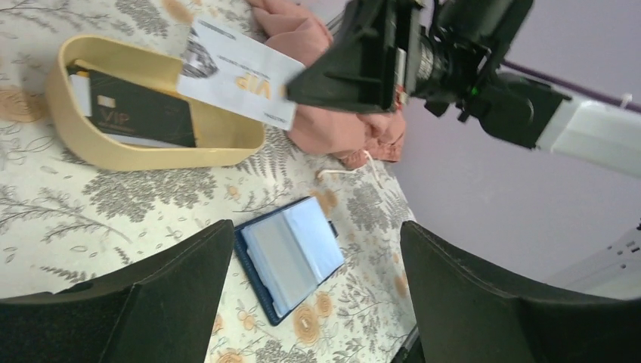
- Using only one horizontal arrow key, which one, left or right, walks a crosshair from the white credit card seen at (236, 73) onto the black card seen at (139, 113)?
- left
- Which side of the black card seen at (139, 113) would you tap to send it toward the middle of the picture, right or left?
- left
